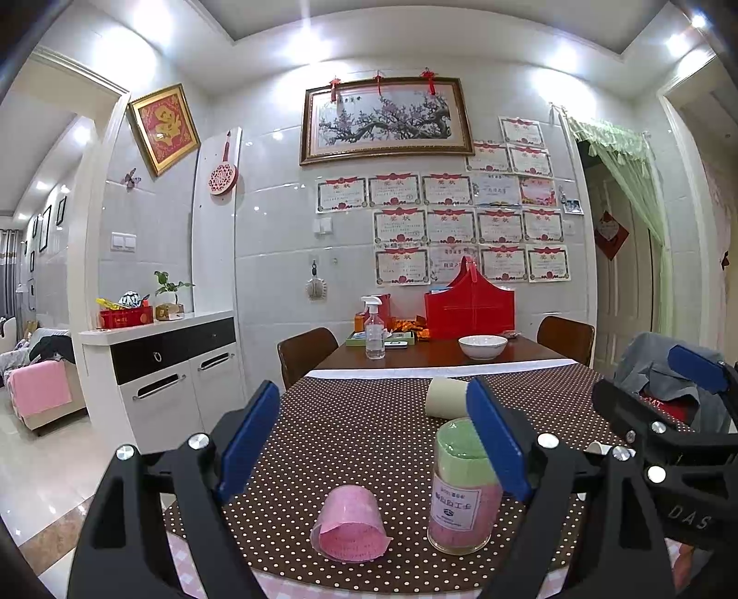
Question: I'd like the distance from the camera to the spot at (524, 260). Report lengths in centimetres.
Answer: 136.5 centimetres

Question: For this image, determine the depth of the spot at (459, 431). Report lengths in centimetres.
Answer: 21.6 centimetres

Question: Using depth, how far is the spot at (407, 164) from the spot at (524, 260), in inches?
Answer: 32.4 inches

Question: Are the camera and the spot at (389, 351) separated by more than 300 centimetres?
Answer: nope

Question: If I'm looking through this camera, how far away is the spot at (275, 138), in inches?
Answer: 57.7 inches

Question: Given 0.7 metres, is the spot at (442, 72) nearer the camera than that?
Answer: nope

